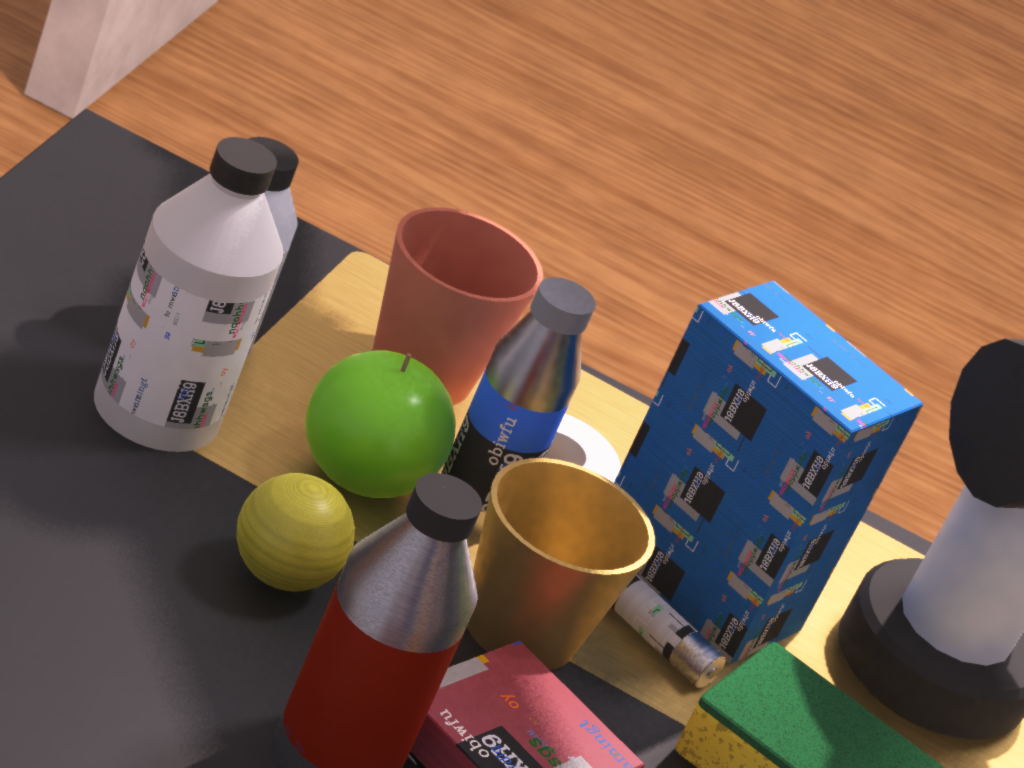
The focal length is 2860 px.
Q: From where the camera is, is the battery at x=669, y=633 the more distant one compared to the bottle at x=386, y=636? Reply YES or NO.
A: YES
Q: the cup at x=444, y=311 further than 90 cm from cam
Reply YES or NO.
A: YES
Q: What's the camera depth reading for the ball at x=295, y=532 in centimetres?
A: 135
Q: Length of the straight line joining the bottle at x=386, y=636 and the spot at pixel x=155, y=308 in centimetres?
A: 25
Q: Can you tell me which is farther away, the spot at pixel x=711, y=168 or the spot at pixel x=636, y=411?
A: spot at pixel x=711, y=168
